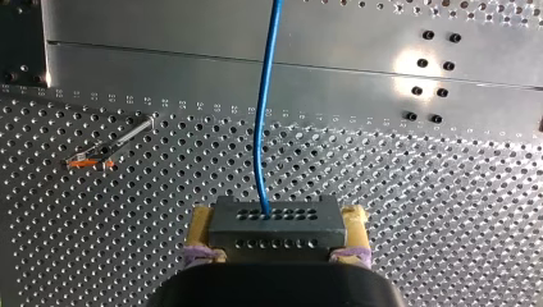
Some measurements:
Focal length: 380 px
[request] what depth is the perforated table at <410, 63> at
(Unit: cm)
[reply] Approximately 43.7cm.
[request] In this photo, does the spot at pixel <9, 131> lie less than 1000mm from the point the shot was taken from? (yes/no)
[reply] Yes
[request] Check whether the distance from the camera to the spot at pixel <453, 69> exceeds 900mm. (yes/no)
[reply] No
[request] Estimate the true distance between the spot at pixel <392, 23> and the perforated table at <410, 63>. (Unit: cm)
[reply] That's roughly 4.9cm.
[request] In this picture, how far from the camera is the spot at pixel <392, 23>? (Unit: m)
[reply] Depth: 0.424m.
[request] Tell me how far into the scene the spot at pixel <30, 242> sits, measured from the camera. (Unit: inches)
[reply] 19.9in from the camera.
